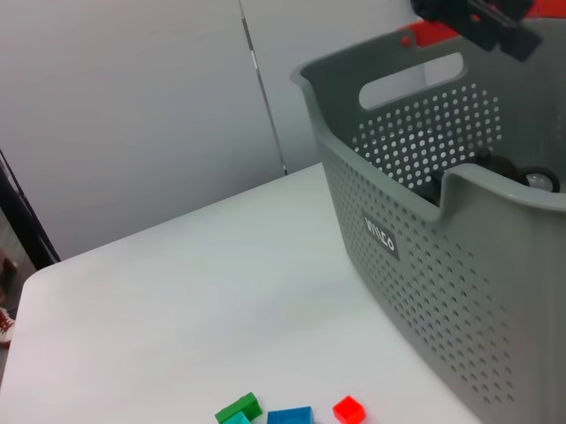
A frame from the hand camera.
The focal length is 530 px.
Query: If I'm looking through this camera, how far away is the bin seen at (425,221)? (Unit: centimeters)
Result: Maybe 28.8 cm.
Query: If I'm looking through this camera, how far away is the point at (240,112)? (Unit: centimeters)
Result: Maybe 81.1 cm.
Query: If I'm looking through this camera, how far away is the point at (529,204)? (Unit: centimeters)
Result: Maybe 20.0 cm.
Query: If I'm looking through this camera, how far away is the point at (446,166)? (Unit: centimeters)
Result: Maybe 57.8 cm.
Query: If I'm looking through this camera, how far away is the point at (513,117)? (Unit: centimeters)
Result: Maybe 56.8 cm.
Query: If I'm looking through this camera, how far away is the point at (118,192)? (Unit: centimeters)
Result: Maybe 83.0 cm.
